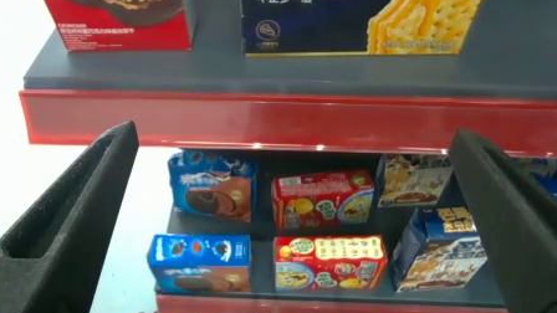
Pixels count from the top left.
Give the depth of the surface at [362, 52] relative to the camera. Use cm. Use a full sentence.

The range from the camera to the surface at [362, 52] is 30.3 centimeters.

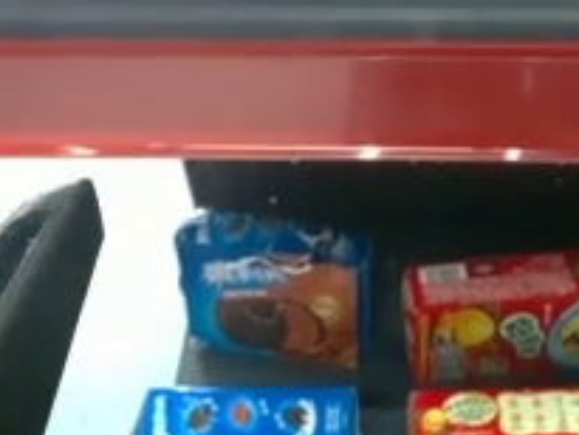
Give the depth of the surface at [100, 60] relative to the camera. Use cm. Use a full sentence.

The range from the camera to the surface at [100, 60] is 32.4 centimeters.

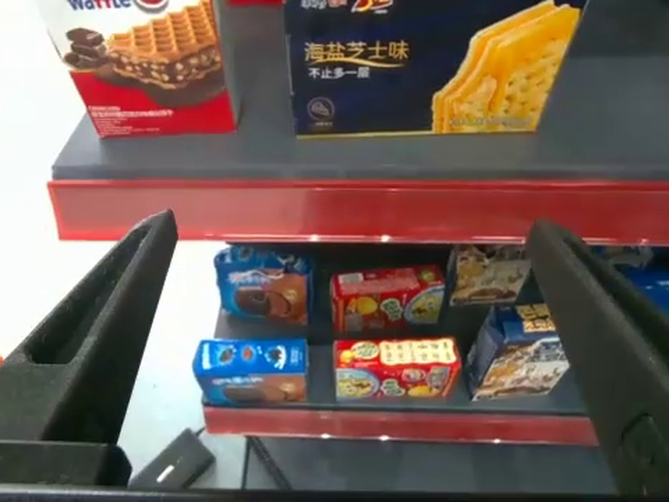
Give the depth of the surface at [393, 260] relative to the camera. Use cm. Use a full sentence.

The range from the camera to the surface at [393, 260] is 64.9 centimeters.

